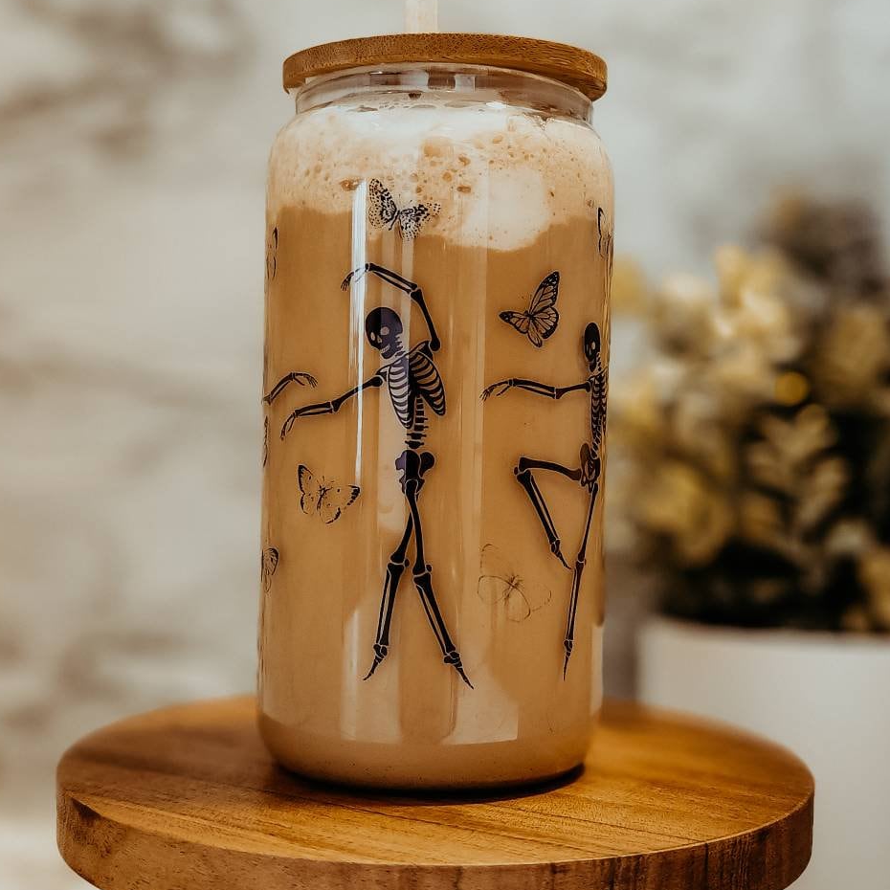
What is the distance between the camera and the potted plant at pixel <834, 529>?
54.2 cm
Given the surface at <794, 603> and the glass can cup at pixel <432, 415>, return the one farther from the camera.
the surface at <794, 603>
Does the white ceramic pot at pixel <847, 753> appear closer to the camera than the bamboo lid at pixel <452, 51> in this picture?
no
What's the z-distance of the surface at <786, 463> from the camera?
53.5 cm
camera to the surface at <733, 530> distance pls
55.1 cm
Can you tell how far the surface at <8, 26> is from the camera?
59.8 cm
